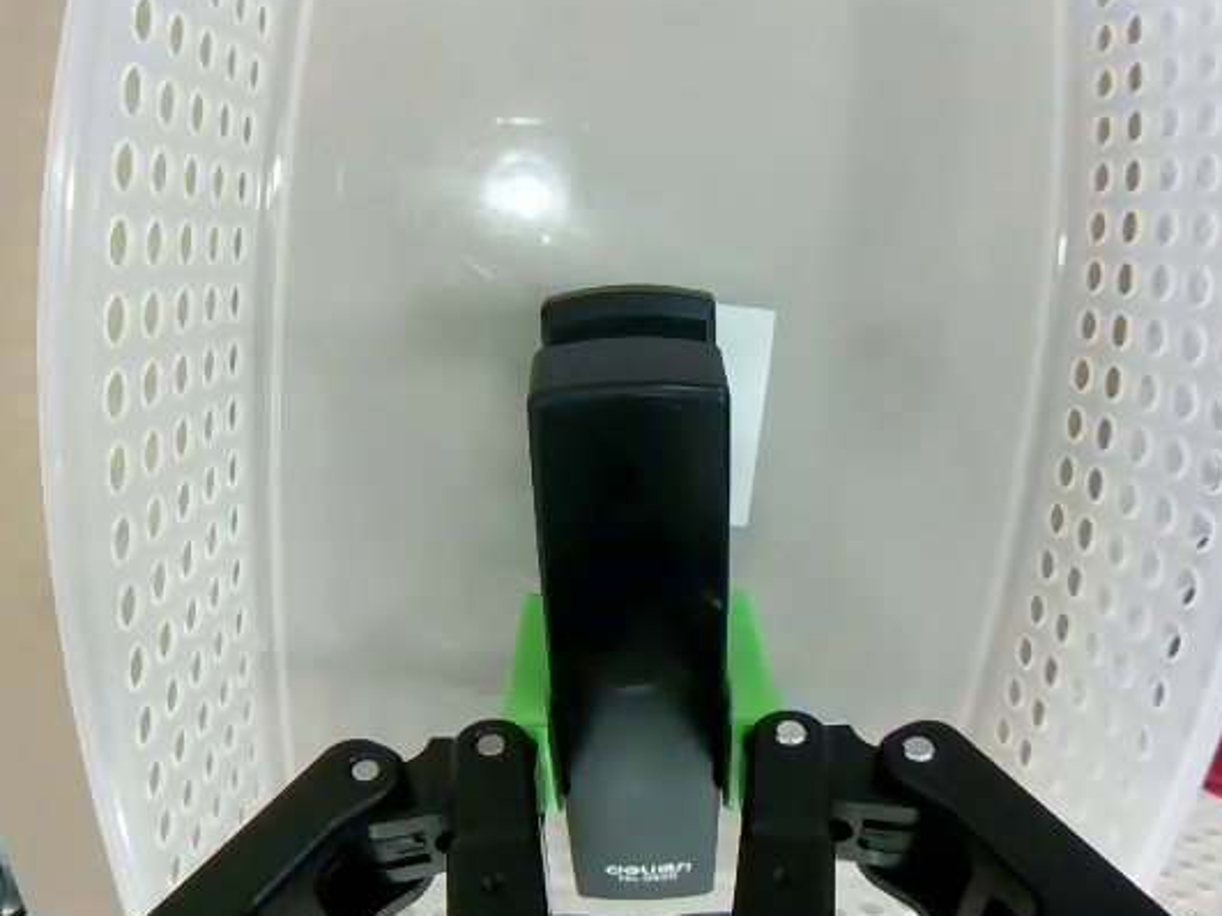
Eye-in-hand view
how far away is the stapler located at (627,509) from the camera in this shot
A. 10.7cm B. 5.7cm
A
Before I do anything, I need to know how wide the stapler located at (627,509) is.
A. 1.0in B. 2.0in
A
